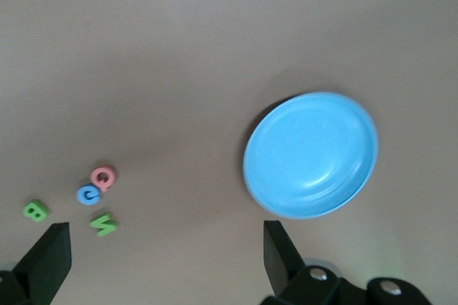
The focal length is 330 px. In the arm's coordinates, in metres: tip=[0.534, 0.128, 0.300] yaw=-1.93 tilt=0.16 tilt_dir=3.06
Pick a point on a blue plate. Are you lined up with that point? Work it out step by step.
Blue plate: pixel (309, 158)
Going straight down, the gripper lands at: (168, 92)
Gap right in the picture ≈ 0.210 m
Gap up in the picture ≈ -0.108 m
Picture right, in the arm's axes = (cos(yaw), sin(yaw)) = (cos(-1.93), sin(-1.93)) = (-0.352, -0.936)
Picture up, in the arm's axes = (-sin(yaw), cos(yaw)) = (0.936, -0.352)
Move = gap right · picture right + gap up · picture up = 0.210 · (-0.352, -0.936) + (-0.108) · (0.936, -0.352) = (-0.175, -0.159) m
Target = tip + move = (0.534, 0.128) + (-0.175, -0.159) = (0.359, -0.031) m
Distance to move = √((-0.175)² + (-0.159)²) = 0.236 m
Lined up (within 0.02 m)? 0.236 ≥ 0.02, so no
